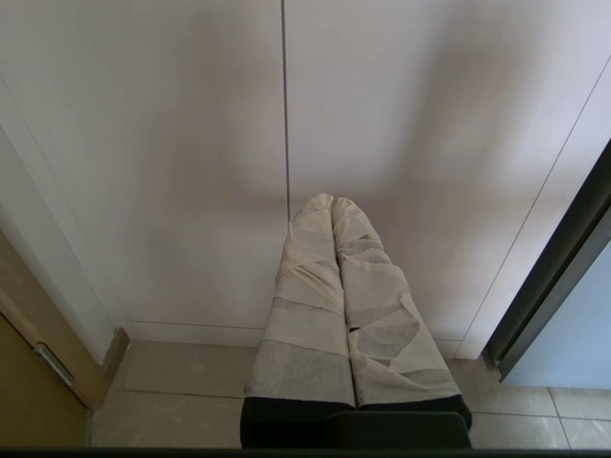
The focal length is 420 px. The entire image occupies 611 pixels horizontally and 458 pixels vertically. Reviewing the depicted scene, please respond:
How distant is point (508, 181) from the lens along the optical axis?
0.752 metres

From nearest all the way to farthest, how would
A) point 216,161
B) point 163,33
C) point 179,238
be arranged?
1. point 163,33
2. point 216,161
3. point 179,238

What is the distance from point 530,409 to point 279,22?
1.094 m

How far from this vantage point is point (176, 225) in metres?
0.846

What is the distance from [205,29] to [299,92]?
157 mm

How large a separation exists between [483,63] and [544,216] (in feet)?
1.147

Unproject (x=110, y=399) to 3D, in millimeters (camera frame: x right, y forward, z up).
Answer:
(-500, 1054, -434)

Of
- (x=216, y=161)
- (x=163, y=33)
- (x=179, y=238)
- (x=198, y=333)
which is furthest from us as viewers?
(x=198, y=333)

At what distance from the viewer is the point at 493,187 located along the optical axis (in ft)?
2.498

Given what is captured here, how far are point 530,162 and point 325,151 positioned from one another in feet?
1.133

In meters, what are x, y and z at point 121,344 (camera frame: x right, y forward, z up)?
(-0.498, 1.114, -0.309)

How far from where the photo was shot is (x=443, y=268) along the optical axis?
0.913m

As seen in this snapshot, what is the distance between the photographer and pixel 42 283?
77.6cm

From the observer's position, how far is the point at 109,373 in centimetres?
106.0

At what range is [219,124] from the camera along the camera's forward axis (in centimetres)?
68.3

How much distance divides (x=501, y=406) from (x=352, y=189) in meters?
0.753

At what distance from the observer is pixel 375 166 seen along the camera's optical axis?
2.408 ft

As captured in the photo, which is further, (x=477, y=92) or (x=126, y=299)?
(x=126, y=299)

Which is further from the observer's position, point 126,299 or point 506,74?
point 126,299

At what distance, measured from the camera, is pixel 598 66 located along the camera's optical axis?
0.608 meters

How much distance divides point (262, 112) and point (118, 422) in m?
0.846

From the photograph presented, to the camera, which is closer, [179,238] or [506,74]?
[506,74]

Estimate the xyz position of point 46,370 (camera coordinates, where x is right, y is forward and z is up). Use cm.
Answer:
(-51.0, 81.0, -27.8)
